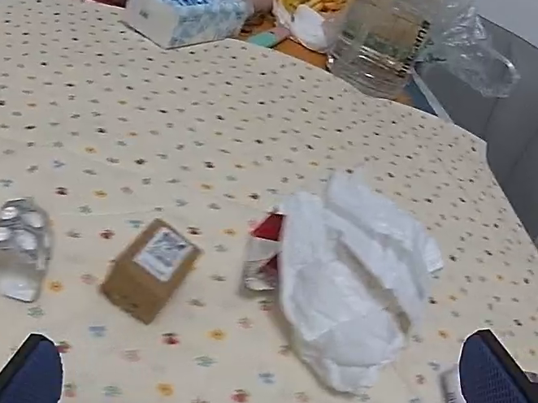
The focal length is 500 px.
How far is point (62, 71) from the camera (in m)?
0.440
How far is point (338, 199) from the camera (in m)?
0.310
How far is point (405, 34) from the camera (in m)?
0.634
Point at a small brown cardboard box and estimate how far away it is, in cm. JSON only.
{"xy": [147, 272], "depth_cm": 24.3}
